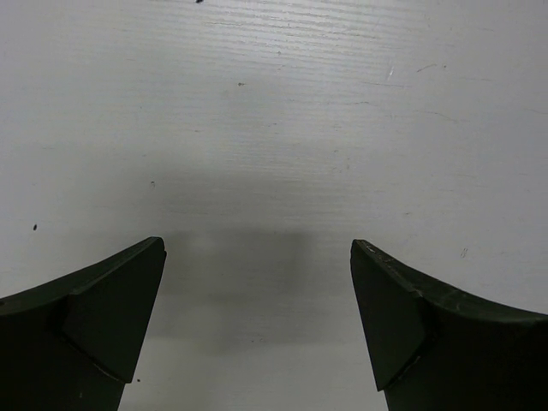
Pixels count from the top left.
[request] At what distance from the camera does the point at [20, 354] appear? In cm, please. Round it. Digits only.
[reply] 7
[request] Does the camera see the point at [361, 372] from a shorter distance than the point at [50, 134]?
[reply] no
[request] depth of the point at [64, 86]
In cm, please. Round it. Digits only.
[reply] 17
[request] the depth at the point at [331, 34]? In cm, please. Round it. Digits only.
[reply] 17
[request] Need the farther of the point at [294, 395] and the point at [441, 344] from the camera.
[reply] point at [294, 395]
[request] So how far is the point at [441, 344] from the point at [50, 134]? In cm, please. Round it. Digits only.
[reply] 20
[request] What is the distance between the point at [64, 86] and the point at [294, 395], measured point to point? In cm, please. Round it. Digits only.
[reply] 24
